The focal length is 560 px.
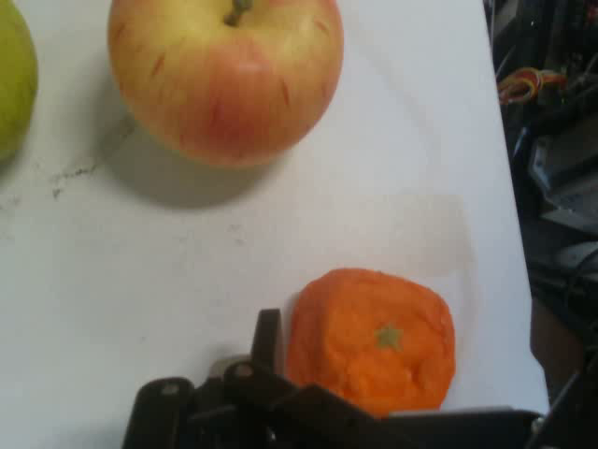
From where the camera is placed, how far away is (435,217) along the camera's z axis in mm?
256

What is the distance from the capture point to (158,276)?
0.750ft

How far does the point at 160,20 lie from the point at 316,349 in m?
0.119

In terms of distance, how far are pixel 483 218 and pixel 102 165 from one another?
16.9 cm

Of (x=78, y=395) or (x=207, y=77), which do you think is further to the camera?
(x=78, y=395)

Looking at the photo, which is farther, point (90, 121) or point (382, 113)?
point (382, 113)

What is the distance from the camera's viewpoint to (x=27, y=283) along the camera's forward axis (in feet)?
0.717

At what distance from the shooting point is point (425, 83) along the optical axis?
10.58 inches

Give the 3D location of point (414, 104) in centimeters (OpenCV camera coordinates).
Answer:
(5.4, -5.6, 26.6)

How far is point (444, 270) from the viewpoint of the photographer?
0.252 meters

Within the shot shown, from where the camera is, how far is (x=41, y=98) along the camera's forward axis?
23.4 centimetres

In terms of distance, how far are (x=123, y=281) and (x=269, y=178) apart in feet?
0.242

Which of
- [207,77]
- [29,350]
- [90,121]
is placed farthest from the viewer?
[90,121]

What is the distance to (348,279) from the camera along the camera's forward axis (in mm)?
204

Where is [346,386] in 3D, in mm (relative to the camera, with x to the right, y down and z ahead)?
(15, 53, 184)

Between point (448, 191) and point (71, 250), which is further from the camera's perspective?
point (448, 191)

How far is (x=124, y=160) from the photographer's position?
236 mm

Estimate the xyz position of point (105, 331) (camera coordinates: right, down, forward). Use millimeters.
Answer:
(-75, 42, 220)

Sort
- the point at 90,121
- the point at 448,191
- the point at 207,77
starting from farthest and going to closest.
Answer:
1. the point at 448,191
2. the point at 90,121
3. the point at 207,77

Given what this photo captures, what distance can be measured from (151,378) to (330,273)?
8.0 centimetres

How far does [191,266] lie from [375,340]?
0.085 metres

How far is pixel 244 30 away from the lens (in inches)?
7.15

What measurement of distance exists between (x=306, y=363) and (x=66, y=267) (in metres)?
0.101
